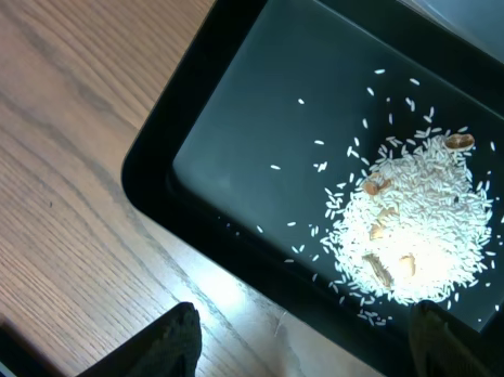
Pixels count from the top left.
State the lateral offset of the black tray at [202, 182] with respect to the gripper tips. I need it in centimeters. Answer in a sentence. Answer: Seen from the wrist camera, the black tray at [202, 182] is offset from the fingertips by 7.2cm to the left.
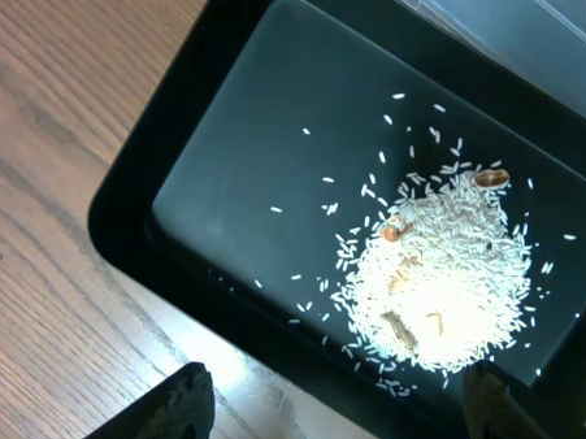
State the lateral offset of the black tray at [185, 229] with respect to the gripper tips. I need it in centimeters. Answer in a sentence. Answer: Seen from the wrist camera, the black tray at [185, 229] is offset from the fingertips by 9.0cm to the left.
